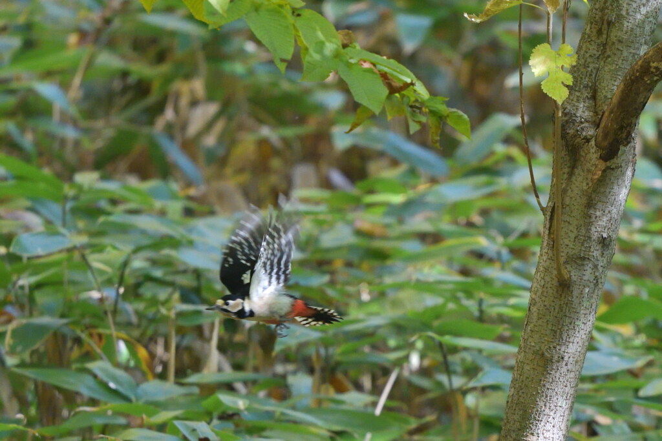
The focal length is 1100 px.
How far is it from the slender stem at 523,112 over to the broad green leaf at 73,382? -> 0.86 m
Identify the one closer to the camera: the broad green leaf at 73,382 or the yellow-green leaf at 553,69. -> the yellow-green leaf
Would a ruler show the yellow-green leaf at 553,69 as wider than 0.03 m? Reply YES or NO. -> YES
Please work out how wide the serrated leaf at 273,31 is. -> 0.05 m
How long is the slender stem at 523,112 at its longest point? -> 0.27 m
